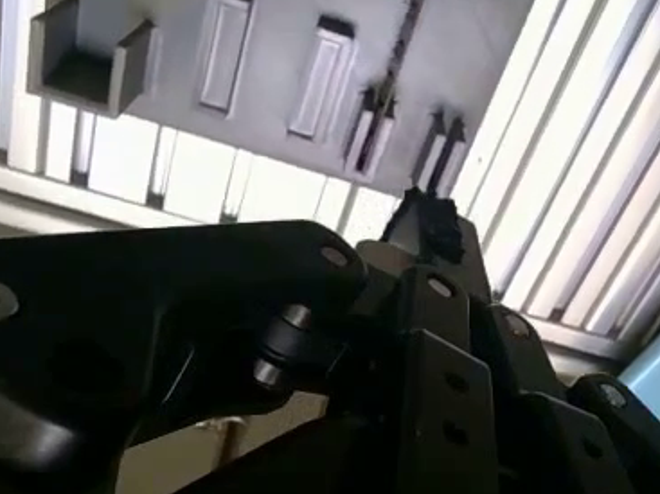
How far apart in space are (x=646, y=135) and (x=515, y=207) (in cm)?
7.7

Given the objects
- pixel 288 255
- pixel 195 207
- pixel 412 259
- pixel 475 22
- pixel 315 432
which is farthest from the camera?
pixel 195 207

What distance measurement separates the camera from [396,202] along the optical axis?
381mm

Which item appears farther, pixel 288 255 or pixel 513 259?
pixel 513 259

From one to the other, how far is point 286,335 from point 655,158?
31.4 cm

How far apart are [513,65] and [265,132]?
12.5 cm

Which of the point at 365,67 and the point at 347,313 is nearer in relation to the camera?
the point at 347,313

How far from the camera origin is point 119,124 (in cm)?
36.9

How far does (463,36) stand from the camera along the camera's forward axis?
0.33 metres

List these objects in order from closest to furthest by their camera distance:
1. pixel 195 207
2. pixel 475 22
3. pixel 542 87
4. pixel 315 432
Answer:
pixel 315 432, pixel 475 22, pixel 542 87, pixel 195 207

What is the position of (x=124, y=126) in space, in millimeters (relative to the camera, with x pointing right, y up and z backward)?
(-101, 60, -370)

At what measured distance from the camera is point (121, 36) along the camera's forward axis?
339mm

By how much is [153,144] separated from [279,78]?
78 millimetres

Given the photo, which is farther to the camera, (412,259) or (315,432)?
(412,259)

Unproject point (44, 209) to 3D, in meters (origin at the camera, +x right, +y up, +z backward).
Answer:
(-0.153, 0.020, -0.402)

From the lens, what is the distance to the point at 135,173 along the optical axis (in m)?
0.38

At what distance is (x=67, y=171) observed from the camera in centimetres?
38.6

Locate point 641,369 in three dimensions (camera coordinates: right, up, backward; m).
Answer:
(0.175, -0.069, -0.381)

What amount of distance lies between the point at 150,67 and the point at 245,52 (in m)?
0.04

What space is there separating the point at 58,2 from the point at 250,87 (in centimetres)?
9.1

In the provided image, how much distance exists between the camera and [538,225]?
384mm

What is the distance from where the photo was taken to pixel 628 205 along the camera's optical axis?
0.37 m

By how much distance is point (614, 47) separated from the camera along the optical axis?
0.33 meters
